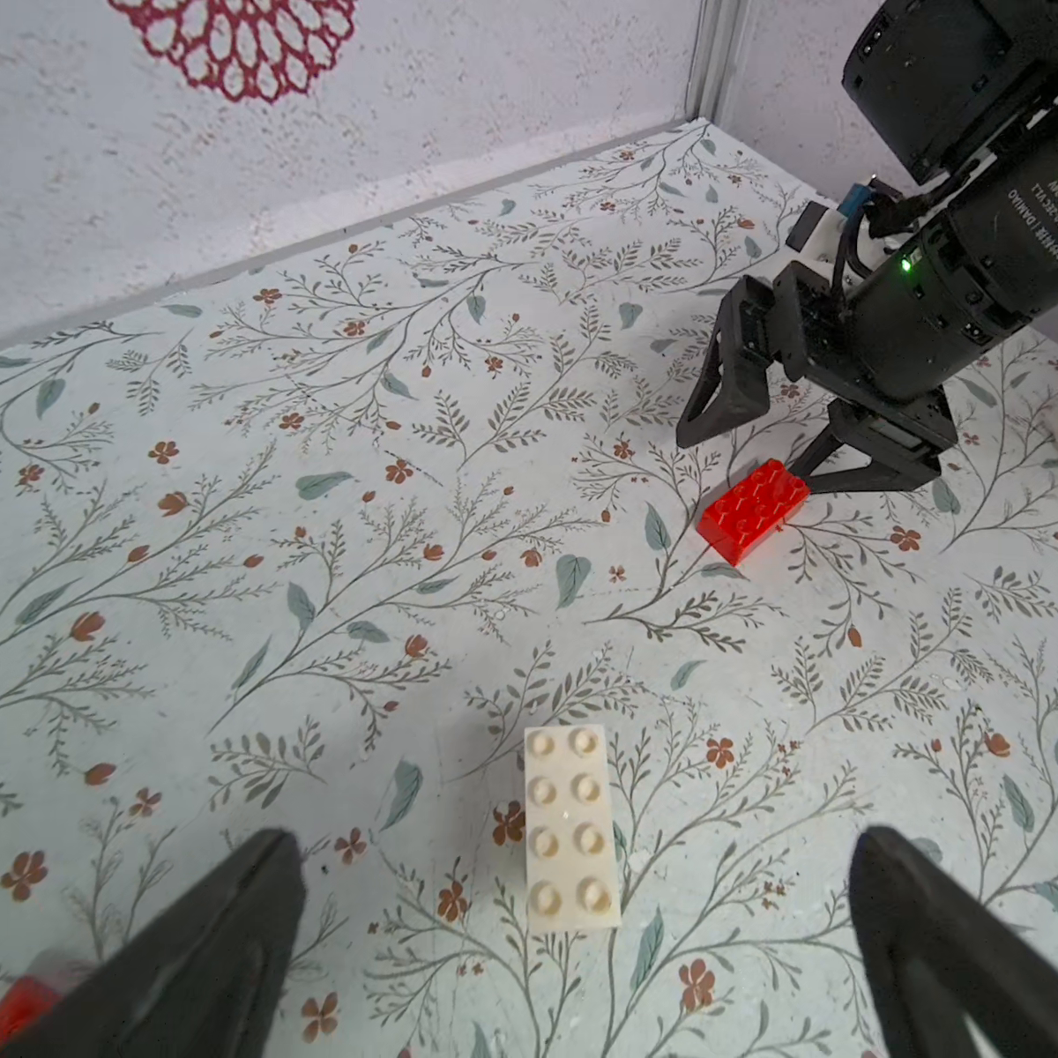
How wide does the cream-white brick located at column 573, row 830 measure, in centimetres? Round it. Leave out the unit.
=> 3
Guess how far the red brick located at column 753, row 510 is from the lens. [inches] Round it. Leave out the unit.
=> 14
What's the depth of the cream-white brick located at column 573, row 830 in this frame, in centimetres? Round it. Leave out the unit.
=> 21
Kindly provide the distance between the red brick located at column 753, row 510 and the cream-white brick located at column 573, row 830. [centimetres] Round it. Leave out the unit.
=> 20
